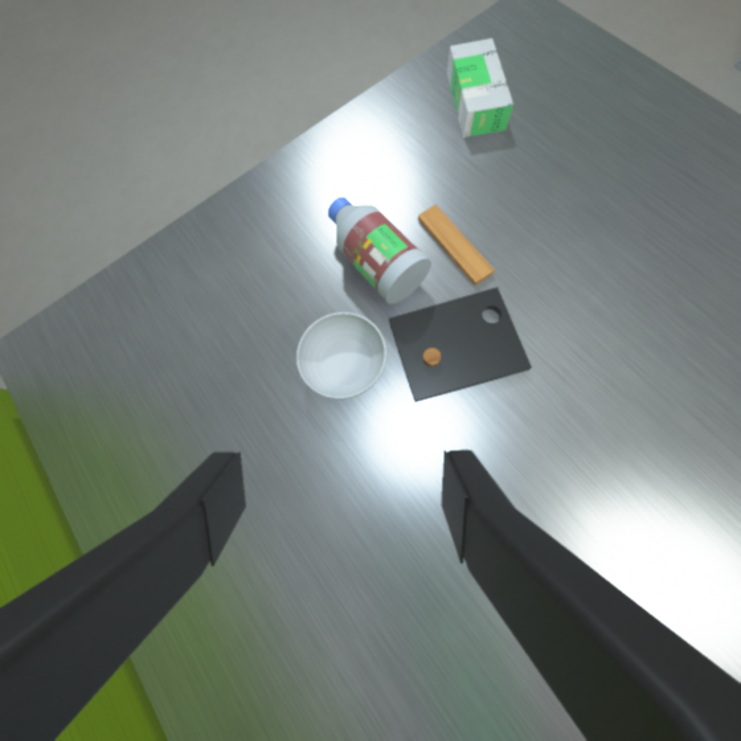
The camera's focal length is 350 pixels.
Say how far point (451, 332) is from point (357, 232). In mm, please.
145 mm.

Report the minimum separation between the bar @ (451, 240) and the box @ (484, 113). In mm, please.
114 mm.

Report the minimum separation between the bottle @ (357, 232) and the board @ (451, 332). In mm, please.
15 mm.

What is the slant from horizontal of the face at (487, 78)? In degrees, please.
0 degrees.

